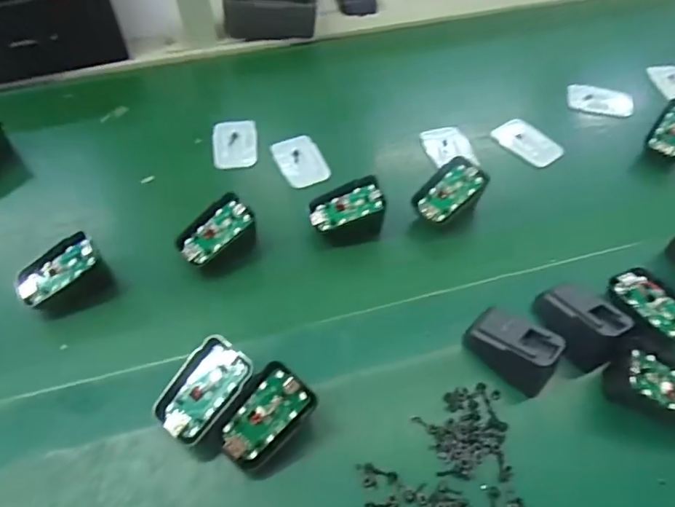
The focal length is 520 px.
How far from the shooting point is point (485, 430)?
373 millimetres

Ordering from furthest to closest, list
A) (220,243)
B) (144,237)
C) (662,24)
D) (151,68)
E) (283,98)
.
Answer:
(662,24)
(283,98)
(151,68)
(144,237)
(220,243)

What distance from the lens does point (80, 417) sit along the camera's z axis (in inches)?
14.55

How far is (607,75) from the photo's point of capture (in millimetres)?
877

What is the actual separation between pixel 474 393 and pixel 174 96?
0.493 metres

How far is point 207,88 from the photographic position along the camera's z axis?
66.5cm

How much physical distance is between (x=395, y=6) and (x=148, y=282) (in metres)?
0.502

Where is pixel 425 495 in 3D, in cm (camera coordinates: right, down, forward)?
(5.9, 16.2, 34.8)

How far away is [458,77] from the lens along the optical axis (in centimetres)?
86.8

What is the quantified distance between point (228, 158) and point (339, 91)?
29.5 centimetres

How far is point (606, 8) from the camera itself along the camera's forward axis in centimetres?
81.6

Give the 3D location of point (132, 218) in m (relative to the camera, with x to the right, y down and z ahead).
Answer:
(-0.211, -0.036, 0.534)

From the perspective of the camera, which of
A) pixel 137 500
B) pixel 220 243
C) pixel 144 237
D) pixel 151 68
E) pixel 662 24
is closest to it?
pixel 137 500

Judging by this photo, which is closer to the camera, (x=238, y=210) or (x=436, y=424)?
(x=436, y=424)

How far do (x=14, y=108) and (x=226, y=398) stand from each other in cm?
39.2

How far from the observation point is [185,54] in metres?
0.656

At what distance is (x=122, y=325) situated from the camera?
0.488 m

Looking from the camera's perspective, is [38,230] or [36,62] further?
[36,62]

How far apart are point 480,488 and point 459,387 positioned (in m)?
0.070

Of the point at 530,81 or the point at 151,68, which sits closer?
the point at 151,68

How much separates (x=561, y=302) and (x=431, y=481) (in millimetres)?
169

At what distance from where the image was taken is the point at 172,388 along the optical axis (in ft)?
1.179

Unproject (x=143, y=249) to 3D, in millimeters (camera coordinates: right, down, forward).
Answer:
(-194, -4, 520)
